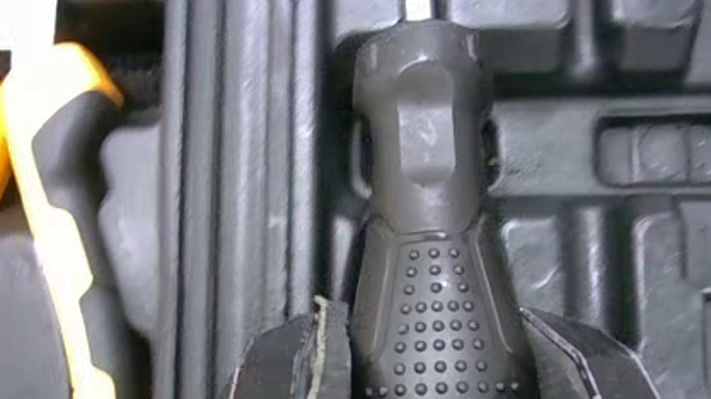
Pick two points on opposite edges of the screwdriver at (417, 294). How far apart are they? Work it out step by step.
Real size ≈ 1.9 cm
Endpoints: (354, 296), (511, 293)
Size in the image = √((511 − 354)² + (296 − 293)²) = 157 px
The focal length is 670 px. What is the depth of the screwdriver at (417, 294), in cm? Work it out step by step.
Depth = focal length × real size / size in the image = 670 × 1.9 / 157 = 8.1 cm
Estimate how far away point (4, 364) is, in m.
0.109
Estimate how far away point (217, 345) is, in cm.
10.1
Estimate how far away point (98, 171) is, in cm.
11.1
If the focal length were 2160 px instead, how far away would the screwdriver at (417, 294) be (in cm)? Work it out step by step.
Depth = focal length × real size / size in the image = 2160 × 1.9 / 157 = 26.1 cm
